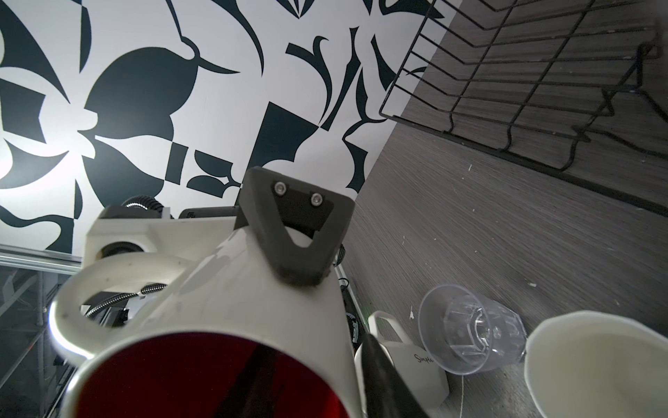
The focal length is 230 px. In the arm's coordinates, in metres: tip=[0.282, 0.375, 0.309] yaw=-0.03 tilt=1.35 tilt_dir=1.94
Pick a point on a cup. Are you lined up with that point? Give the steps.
Cup: pixel (597, 357)
Where the gripper would land, going straight down: (544, 372)
Error right in the picture: about 0.018 m
Error up in the picture: about 0.011 m
Picture right, in the arm's axes = (cos(yaw), sin(yaw)) = (cos(-0.03), sin(-0.03)) = (1.000, -0.030)
Picture up, in the arm's axes = (-sin(yaw), cos(yaw)) = (0.030, 1.000)
Move = error right * picture right + error up * picture up = 0.018 * (1.000, -0.030) + 0.011 * (0.030, 1.000) = (0.018, 0.010) m
New position = tip + move = (0.282, 0.375) + (0.018, 0.010) = (0.300, 0.385) m
Length of the move = sqrt(0.018^2 + 0.010^2) = 0.021 m
Lined up (within 0.02 m)? 0.021 >= 0.02, so no
